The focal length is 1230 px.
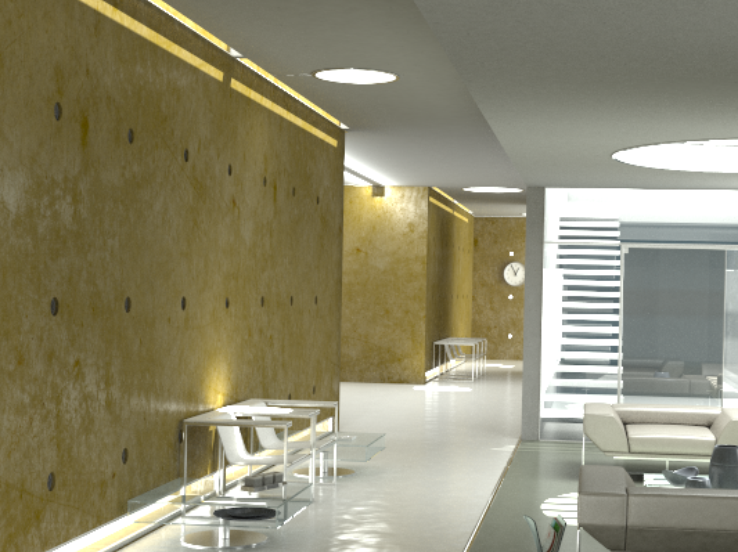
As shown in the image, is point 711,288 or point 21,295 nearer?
point 21,295

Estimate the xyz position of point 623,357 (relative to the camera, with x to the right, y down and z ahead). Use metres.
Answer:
(2.68, 0.86, 12.75)

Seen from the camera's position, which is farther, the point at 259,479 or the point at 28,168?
the point at 259,479

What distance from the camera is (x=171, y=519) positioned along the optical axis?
24.2ft

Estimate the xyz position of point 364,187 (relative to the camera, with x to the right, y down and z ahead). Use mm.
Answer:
(-60, -1475, 20588)

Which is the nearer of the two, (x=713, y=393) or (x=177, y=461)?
(x=177, y=461)

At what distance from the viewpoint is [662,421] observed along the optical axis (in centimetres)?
1074

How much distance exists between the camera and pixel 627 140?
8.86 metres

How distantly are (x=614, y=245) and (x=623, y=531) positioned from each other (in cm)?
705

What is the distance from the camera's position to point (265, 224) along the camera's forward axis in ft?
34.2

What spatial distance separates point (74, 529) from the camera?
6719mm

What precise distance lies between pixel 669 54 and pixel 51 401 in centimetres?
354

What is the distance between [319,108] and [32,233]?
21.0ft

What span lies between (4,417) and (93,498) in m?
1.20

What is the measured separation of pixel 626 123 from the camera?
800 centimetres

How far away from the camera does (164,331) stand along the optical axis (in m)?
8.05

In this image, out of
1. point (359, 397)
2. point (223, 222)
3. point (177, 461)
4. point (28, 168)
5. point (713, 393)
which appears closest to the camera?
point (28, 168)

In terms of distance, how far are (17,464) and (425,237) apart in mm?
14651

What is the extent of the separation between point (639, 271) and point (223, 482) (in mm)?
6177

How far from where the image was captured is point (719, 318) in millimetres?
12581

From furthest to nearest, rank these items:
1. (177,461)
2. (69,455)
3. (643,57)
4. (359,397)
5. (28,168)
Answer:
(359,397)
(177,461)
(69,455)
(28,168)
(643,57)

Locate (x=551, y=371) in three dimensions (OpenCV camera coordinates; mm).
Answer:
(1941, 1016, 12925)

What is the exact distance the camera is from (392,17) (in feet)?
25.7
